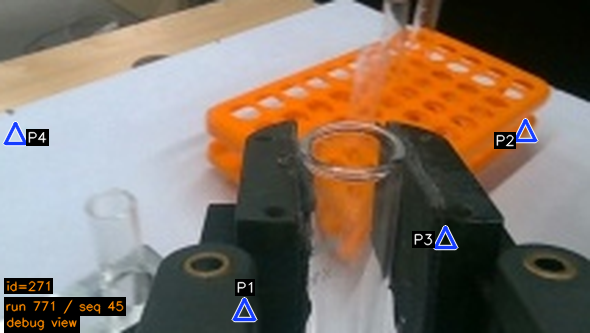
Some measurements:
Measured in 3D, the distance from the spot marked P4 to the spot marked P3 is 0.376 meters.
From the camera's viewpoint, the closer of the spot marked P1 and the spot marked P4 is the spot marked P1.
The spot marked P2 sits 0.448 meters from the camera.
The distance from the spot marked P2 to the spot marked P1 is 0.424 meters.
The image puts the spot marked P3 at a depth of 0.079 meters.
